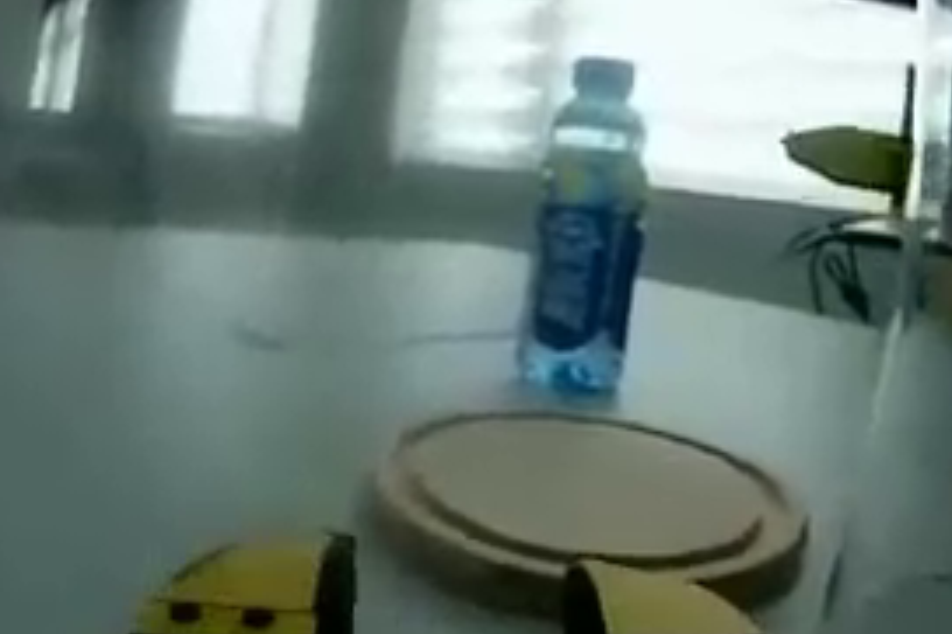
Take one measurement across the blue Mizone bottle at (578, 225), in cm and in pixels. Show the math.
True size ≈ 6.8 cm
Opposite edges: (533, 220), (641, 234)
Apparent size = √((641 - 533)² + (234 - 220)²) = 109 px
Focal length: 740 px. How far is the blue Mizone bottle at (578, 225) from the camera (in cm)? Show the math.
Distance = focal length · true size / apparent size = 740 · 6.8 / 109 = 46.2 cm
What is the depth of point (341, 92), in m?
2.66
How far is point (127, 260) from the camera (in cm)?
74.7
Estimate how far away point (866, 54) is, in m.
1.33
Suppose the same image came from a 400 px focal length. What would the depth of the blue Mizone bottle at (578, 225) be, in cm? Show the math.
Distance = focal length · true size / apparent size = 400 · 6.8 / 109 = 25.0 cm
